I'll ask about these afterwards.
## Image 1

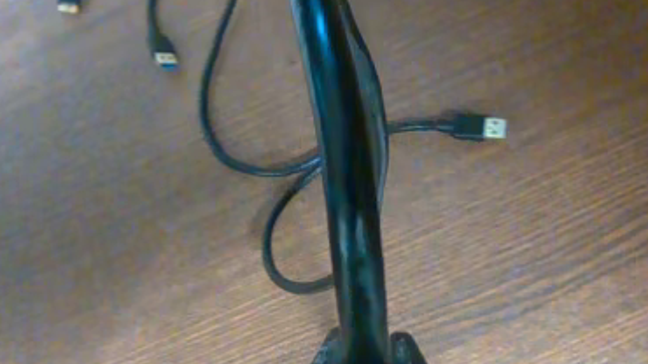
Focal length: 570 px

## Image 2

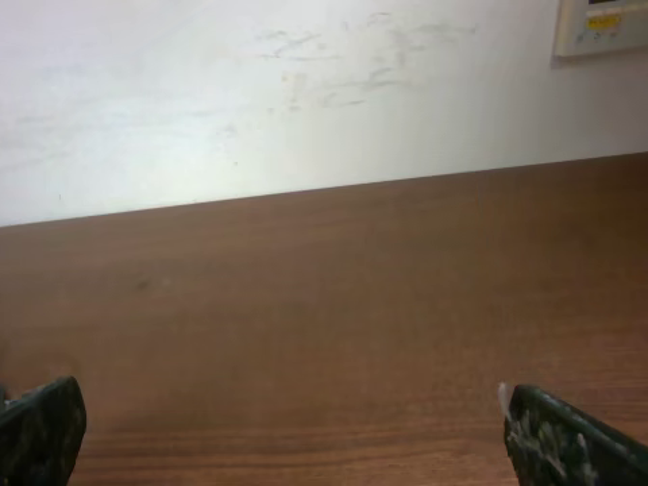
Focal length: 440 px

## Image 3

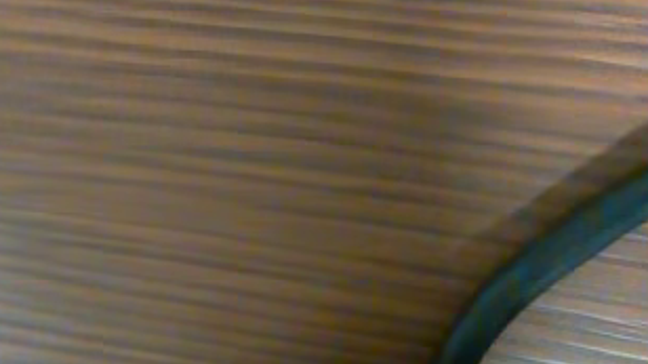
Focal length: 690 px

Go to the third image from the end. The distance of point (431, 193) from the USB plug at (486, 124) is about 6 cm.
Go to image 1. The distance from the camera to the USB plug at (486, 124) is 35 cm.
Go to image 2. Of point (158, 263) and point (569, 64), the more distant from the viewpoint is point (569, 64).
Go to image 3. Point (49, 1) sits 9 cm from the camera.
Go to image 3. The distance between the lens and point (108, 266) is 10 cm.
